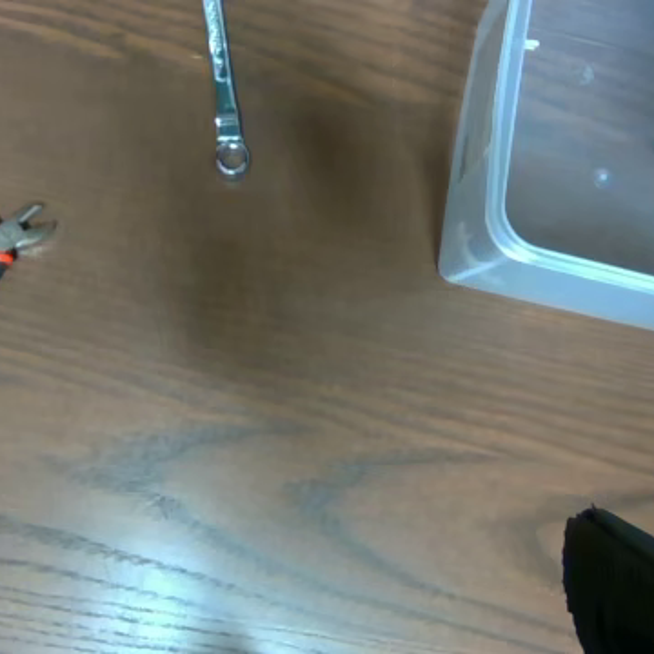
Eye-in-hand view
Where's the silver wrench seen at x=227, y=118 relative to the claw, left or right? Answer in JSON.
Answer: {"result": "left"}
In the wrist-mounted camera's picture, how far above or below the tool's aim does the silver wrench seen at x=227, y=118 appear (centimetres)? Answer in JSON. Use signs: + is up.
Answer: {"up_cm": 3.4}
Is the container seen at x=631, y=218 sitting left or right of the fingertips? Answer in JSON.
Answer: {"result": "right"}
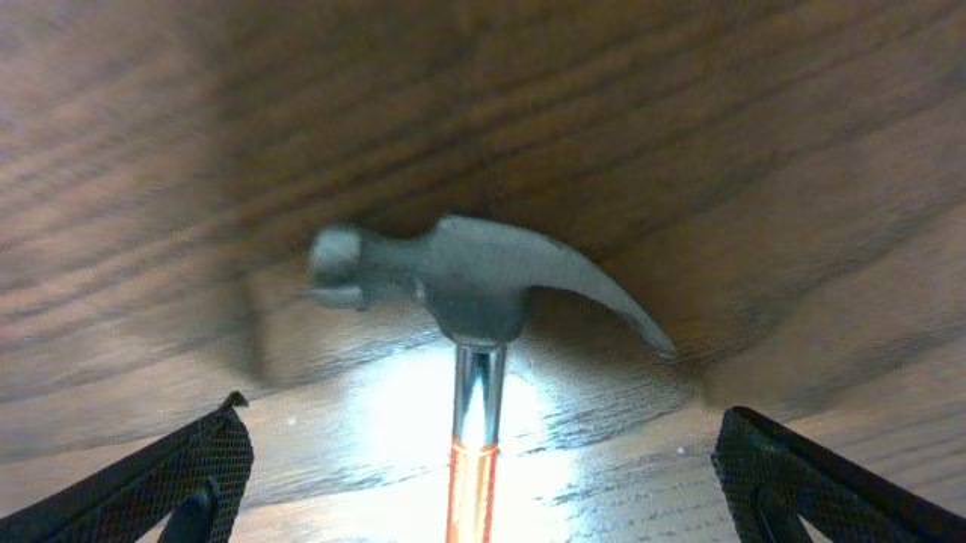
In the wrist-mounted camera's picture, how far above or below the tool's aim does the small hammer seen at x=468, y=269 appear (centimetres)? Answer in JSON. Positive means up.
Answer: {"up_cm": 3.2}
